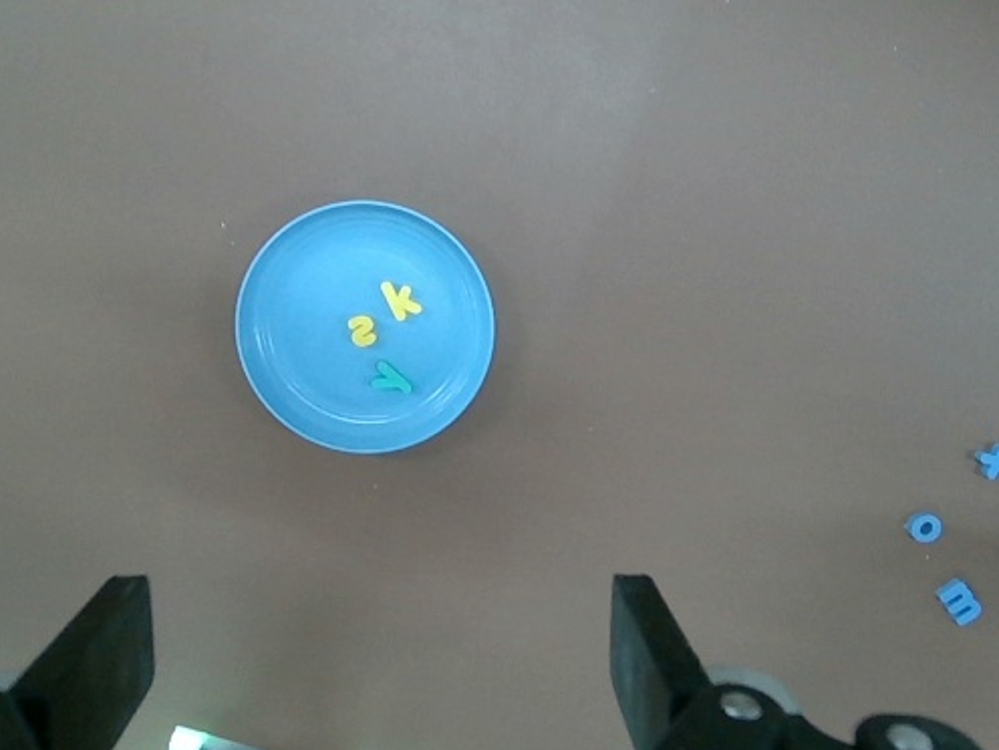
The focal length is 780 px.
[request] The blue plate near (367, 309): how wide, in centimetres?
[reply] 19.8 centimetres.
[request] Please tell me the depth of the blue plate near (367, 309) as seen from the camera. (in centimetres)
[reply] 61.3 centimetres.
